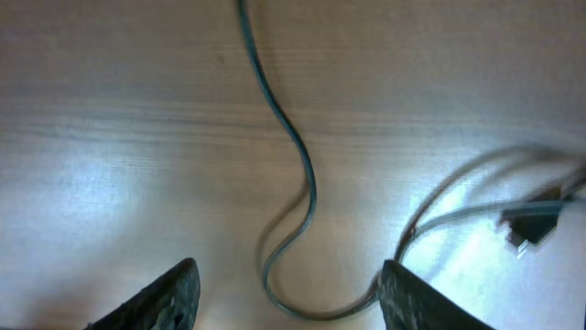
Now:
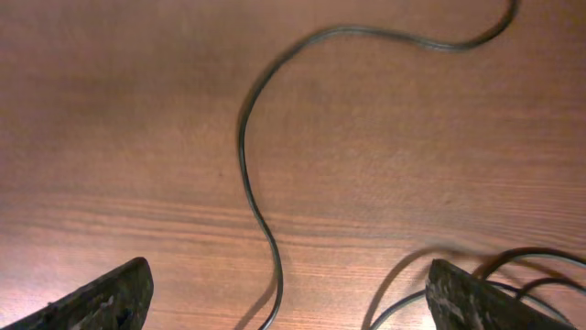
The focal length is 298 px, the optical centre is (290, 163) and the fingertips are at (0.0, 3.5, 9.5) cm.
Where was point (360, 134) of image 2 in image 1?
out of view
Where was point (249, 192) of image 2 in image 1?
[266, 88]
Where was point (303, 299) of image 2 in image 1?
[340, 201]
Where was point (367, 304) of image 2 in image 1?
[416, 205]
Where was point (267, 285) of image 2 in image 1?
[298, 188]
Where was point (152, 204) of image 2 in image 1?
[146, 105]
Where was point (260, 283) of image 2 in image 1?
[289, 186]
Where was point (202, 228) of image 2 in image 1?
[212, 130]
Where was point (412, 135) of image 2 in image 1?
out of view
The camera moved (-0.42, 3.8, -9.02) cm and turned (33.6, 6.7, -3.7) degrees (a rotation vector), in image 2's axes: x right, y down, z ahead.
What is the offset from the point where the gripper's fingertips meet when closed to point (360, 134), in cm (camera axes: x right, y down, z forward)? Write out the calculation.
Same point in image 1: out of view, so can't triangulate
Depth by eye ~ 30.1 cm
Right of the camera = (x - centre x) * depth / focal length = (360 - 290) * 30.1 / 298 = 7.1 cm
Down from the camera = (y - centre y) * depth / focal length = (134 - 163) * 30.1 / 298 = -2.9 cm
Offset = (right, down, depth) - fingertips = (7.1, -2.9, 30.1) - (0.0, 3.5, 9.5) = (7.1, -6.4, 20.6) cm
Would the fingertips close on that exact spot? no
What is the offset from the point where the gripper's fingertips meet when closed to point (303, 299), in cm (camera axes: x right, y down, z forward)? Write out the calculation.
Same point in image 1: (340, 201)
Lens distortion: small
With the camera's turn undone = (340, 201) rotated by (-33.6, -6.7, 3.7) degrees = (303, 422)
Disparity in y = 422 - 299 = 123 px
Pixels from centre = 422 - 163 = 259 px
Depth = (focal length * move down - pixels from centre * move ahead) / disparity = (298 * 3.8 - 259 * (-9.02)) / 123 = (1132.4 - (-2336.18)) / 123 = 3468.58 / 123 = 28.2 cm
Right of the camera = (x - centre x) * depth / focal length = (303 - 290) * 28.2 / 298 = 1.2 cm
Down from the camera = (y - centre y) * depth / focal length = (299 - 163) * 28.2 / 298 = 12.9 cm
Offset = (right, down, depth) - fingertips = (1.2, 12.9, 28.2) - (0.0, 3.5, 9.5) = (1.2, 9.4, 18.7) cm
Would the fingertips close on that exact spot? no
